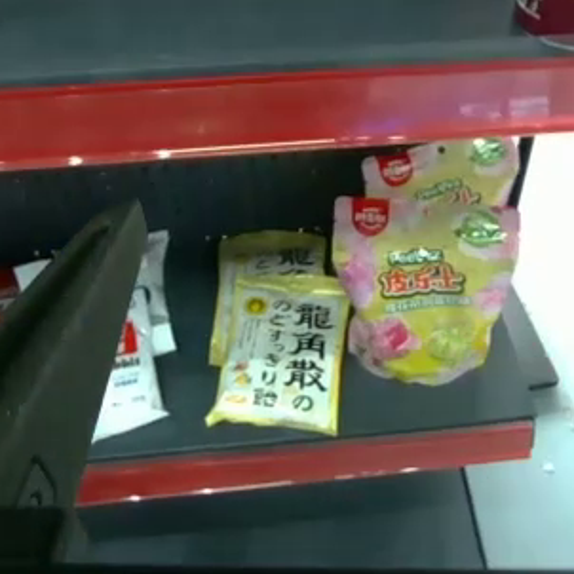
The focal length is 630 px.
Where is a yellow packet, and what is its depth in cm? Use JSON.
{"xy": [276, 358], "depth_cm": 68.2}
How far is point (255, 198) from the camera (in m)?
0.806
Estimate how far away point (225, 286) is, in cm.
75.2
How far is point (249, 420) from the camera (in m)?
0.639
